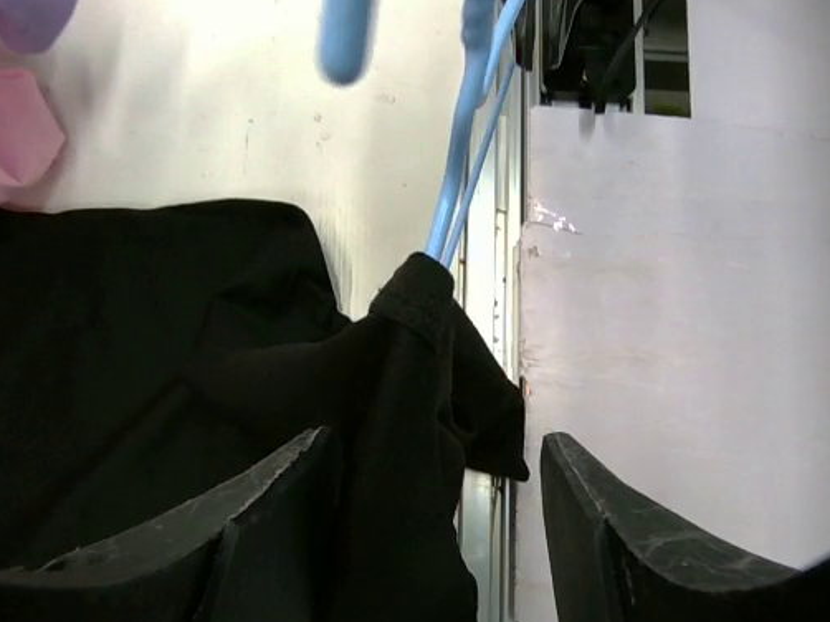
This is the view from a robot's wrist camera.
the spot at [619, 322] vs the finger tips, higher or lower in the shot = higher
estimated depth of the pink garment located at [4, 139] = 41.0 centimetres
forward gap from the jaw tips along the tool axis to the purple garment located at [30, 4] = 29.8 centimetres
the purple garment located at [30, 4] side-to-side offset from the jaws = 23.4 centimetres left
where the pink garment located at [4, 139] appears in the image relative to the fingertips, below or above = above
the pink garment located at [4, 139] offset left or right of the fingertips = 28.9 centimetres left
